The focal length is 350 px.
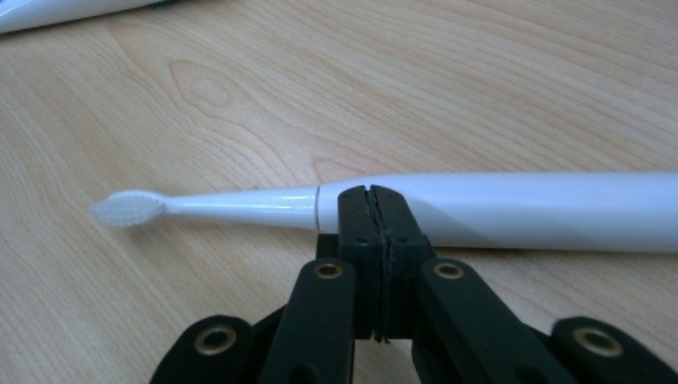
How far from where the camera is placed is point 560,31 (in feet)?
0.516

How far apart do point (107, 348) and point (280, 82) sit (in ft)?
0.410

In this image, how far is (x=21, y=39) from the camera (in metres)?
0.196

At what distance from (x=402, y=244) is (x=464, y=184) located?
0.036 metres

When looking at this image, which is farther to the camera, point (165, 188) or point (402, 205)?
point (165, 188)

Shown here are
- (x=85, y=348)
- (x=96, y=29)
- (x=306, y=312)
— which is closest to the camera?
(x=306, y=312)

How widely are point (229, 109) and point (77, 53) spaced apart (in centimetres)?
10.2

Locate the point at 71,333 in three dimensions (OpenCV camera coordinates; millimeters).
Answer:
(-94, 50, 122)

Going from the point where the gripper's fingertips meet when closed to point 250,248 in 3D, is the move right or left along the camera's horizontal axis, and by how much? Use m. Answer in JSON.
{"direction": "left", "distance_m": 0.041}

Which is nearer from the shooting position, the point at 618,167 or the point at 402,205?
the point at 402,205

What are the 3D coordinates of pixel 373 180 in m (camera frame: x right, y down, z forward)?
(0.011, -0.004, 0.109)

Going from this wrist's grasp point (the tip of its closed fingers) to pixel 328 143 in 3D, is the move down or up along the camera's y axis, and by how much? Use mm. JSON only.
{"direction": "up", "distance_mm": 29}

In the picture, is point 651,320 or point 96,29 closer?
point 651,320

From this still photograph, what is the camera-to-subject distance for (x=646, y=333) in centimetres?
10.4

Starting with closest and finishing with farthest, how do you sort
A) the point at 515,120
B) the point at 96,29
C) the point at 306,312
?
the point at 306,312 → the point at 515,120 → the point at 96,29

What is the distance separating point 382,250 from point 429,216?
0.078 feet

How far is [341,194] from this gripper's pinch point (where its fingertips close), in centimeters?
1.8

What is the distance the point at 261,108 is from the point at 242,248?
65 millimetres

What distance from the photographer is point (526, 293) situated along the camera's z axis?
4.43 inches

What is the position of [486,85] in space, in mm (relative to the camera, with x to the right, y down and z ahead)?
(64, -46, 149)

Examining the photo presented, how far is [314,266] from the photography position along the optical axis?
7.3cm

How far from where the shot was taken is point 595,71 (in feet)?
0.479

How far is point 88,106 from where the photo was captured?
6.63 inches

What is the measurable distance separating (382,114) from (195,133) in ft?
0.272

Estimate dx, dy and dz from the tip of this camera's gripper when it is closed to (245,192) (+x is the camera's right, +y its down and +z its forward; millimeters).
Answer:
(-43, -8, 14)

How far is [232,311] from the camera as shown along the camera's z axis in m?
0.120

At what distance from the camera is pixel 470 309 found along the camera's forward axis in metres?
0.061
